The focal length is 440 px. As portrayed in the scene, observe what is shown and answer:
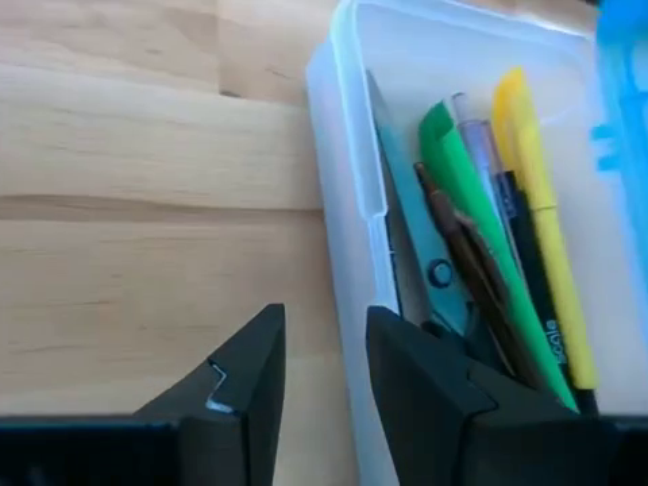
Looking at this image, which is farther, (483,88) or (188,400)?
(483,88)

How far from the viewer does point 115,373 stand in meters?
0.116

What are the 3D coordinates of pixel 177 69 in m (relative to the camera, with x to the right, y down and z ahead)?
(-0.049, -0.058, 0.142)

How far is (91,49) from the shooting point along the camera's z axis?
128 millimetres

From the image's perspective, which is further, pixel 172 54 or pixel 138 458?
pixel 172 54

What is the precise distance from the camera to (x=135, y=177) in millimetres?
129

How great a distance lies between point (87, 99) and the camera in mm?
125

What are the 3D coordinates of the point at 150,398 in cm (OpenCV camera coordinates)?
(-5.0, 4.4, 12.0)

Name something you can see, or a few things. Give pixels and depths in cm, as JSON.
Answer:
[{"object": "yellow pen", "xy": [540, 230], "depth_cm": 16.5}, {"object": "green pen", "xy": [486, 216], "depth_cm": 15.4}]

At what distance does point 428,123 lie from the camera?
16.7 cm

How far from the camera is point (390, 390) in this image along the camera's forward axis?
88 millimetres

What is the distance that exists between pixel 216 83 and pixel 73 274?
0.260ft

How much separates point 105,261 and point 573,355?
0.519 ft

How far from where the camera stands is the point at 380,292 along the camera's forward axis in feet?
0.407

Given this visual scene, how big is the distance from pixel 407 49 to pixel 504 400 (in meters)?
0.150

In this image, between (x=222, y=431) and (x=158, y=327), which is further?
(x=158, y=327)

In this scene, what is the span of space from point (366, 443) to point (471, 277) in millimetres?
65

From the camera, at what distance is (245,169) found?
148 mm
